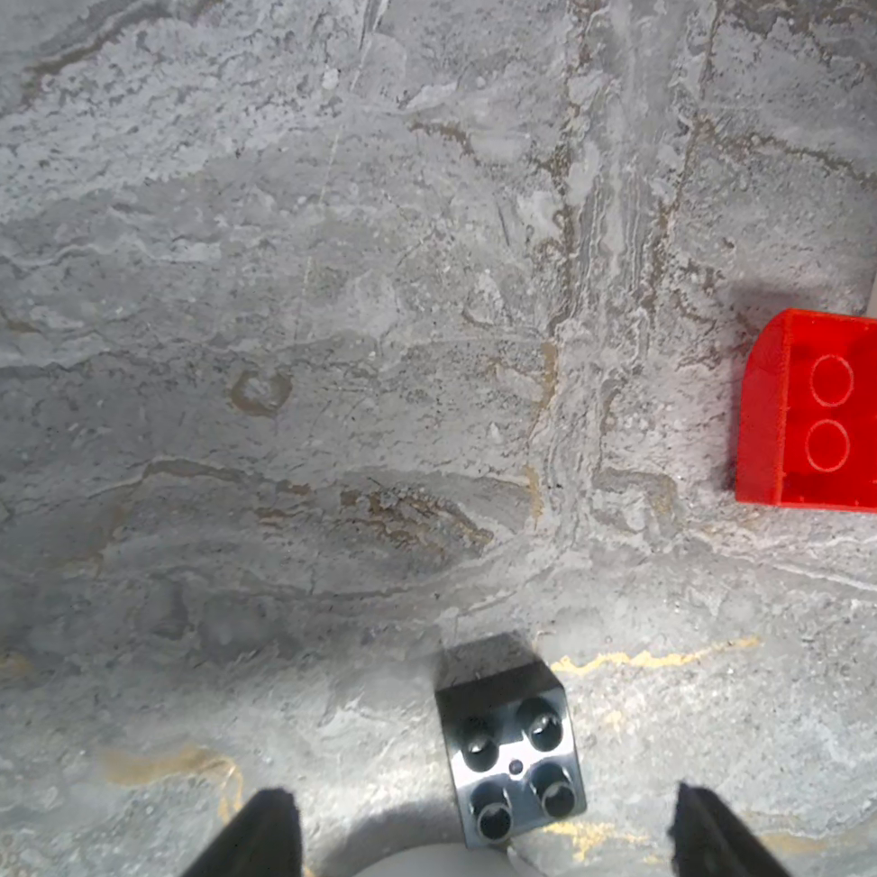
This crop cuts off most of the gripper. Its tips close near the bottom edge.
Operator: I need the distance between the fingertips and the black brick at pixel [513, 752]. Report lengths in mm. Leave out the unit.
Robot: 57
